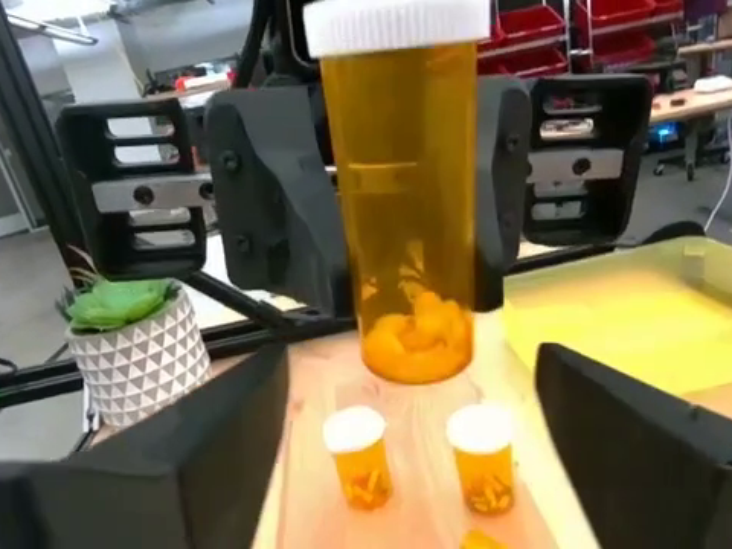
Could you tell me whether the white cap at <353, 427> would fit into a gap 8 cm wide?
Yes
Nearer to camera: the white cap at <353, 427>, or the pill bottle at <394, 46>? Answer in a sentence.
Of the pill bottle at <394, 46> and the white cap at <353, 427>, the one nearer the lens is the pill bottle.
